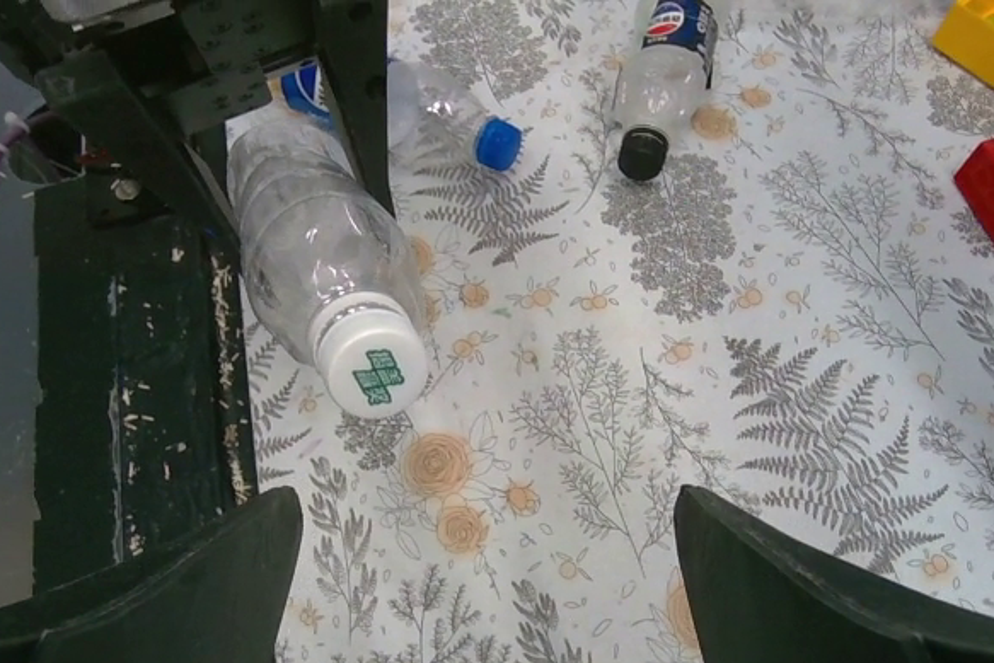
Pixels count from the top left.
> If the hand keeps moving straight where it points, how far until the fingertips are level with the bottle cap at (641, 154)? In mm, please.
319 mm
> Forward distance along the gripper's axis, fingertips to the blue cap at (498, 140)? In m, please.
0.328 m
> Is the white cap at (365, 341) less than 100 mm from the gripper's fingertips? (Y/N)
Y
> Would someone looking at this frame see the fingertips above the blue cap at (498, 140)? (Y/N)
N
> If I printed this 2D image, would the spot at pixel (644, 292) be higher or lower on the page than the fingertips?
higher
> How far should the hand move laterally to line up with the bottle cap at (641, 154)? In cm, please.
9.4 cm right
